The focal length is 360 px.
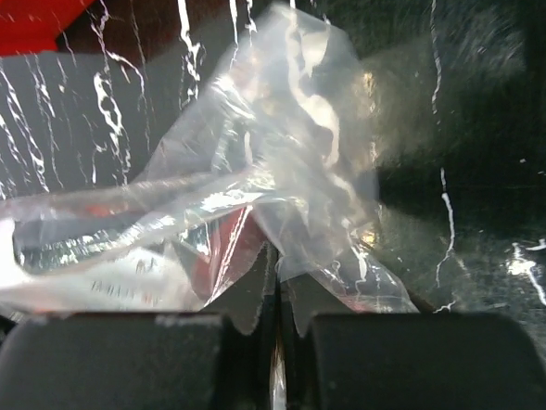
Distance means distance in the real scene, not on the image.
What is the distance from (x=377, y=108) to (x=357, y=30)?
3.2 centimetres

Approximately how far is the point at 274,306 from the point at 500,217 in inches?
3.96

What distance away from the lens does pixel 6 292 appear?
22.0 centimetres

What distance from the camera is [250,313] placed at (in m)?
0.078

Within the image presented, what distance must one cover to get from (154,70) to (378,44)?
141mm

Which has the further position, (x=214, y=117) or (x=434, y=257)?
(x=214, y=117)

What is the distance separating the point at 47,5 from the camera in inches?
8.31

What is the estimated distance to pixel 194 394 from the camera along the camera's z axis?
30 mm

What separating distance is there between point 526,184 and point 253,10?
0.136 meters

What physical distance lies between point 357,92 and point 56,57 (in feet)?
0.823

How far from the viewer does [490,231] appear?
0.139 metres

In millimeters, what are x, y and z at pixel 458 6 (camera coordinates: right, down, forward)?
(63, -68, 121)

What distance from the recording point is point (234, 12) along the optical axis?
0.571 feet

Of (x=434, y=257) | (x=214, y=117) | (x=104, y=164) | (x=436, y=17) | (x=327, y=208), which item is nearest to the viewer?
(x=436, y=17)

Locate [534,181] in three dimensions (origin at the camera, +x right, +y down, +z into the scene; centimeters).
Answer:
(9.3, -0.8, 12.5)

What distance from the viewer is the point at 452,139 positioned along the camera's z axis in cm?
13.6

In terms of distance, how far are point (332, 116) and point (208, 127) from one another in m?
0.078

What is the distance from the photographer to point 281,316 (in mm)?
85

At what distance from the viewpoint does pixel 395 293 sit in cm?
17.4

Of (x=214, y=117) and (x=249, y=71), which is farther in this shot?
(x=214, y=117)

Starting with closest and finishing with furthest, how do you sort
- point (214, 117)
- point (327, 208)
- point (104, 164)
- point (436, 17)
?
1. point (436, 17)
2. point (327, 208)
3. point (214, 117)
4. point (104, 164)

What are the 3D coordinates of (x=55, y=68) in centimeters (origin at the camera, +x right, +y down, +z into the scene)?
(-17.2, -10.8, 28.8)

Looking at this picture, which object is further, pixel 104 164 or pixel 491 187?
pixel 104 164
